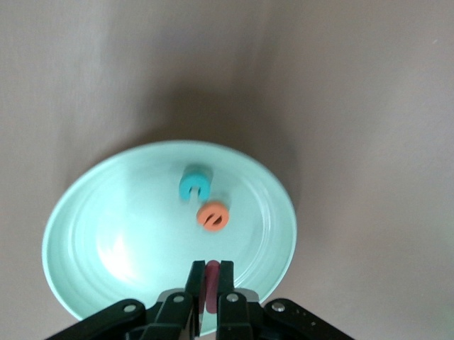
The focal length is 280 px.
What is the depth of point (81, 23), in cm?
16.8
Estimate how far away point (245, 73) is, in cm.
20.2
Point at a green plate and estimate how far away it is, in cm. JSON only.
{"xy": [123, 239], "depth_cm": 22.8}
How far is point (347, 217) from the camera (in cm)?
27.8
